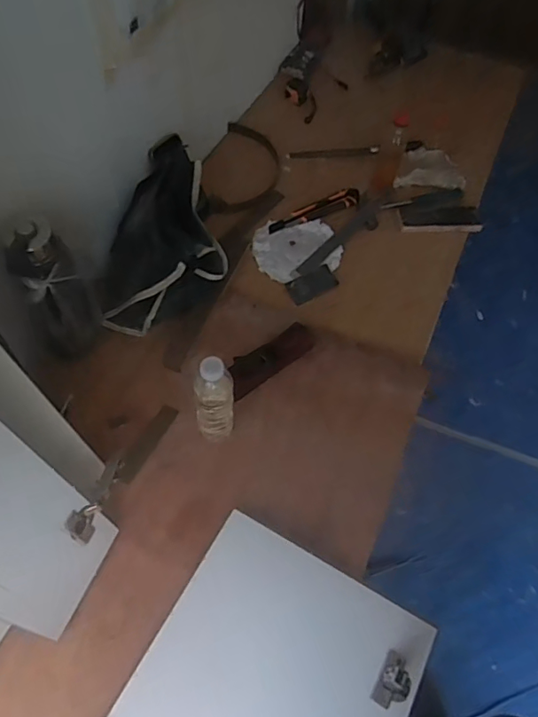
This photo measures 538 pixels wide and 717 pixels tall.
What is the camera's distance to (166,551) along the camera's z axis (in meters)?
0.74

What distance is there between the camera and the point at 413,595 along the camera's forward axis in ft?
4.16

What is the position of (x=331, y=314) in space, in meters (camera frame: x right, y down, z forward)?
(0.117, -0.083, 0.991)

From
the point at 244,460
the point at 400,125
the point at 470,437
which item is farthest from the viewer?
the point at 470,437

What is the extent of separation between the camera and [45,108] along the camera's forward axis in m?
0.75

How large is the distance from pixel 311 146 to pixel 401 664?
1.06m

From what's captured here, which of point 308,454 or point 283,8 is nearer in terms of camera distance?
point 308,454

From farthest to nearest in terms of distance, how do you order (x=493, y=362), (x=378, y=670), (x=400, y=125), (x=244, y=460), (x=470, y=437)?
(x=493, y=362) > (x=470, y=437) > (x=400, y=125) > (x=244, y=460) > (x=378, y=670)

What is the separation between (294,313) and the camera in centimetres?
98.5

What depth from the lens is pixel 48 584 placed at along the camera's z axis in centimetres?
62.7

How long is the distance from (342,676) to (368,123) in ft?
3.78

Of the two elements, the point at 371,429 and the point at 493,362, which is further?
the point at 493,362

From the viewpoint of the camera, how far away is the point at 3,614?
22.71 inches

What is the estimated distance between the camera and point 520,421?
1.60m

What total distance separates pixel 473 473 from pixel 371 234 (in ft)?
2.50

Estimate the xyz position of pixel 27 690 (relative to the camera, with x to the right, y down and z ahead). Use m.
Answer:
(-0.298, 0.409, 0.647)

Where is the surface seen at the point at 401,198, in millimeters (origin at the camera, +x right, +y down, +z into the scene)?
(291, -353, 1160)

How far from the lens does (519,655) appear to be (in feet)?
4.21

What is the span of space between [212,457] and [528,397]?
4.354 feet

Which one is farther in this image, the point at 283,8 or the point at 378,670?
the point at 283,8

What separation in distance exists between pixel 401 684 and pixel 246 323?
0.59 m

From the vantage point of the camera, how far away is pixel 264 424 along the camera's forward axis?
0.86m

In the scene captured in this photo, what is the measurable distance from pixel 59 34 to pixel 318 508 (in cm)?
75.6
